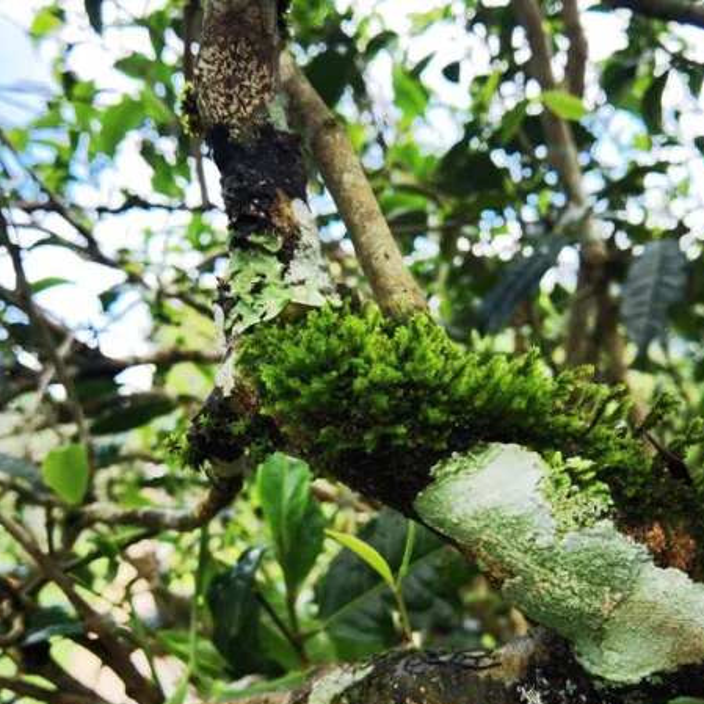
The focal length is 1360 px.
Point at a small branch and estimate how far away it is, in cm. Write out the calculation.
Position in the image: (352, 195)
Endpoints: (286, 54), (408, 311)
Apparent span = √((408 − 286)² + (311 − 54)²) = 284 px
True span ≈ 10.6 cm
Distance from the camera = focal length × true span ÷ apparent span = 1360 × 10.6 ÷ 284 = 50.8 cm
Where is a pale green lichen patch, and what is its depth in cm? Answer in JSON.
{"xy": [640, 590], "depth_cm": 38.6}
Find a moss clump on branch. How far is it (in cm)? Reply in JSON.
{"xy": [563, 417], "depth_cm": 40.1}
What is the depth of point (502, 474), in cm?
39.3
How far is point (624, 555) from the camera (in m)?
0.39
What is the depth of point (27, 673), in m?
0.58
